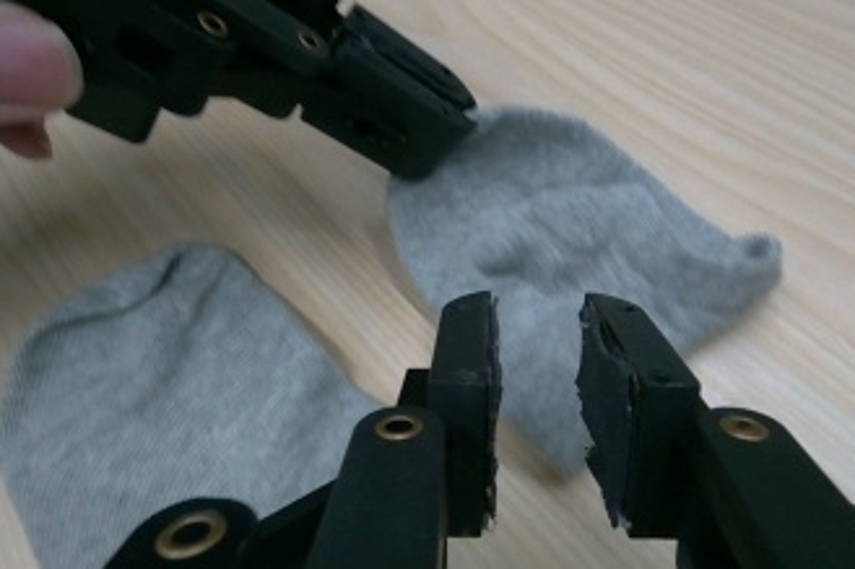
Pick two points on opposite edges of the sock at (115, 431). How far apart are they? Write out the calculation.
Physical size ~ 7.9 cm
Edges: (9, 483), (308, 337)
Apparent size = sqrt((308 - 9)**2 + (483 - 337)**2) = 333 px
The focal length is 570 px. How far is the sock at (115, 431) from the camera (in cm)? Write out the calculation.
Distance from the camera = focal length * physical size / apparent size = 570 * 7.9 / 333 = 13.5 cm
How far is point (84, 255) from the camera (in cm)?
17.6
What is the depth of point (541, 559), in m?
0.127
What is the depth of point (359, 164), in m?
0.188
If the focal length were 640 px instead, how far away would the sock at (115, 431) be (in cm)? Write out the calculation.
Distance from the camera = focal length * physical size / apparent size = 640 * 7.9 / 333 = 15.2 cm
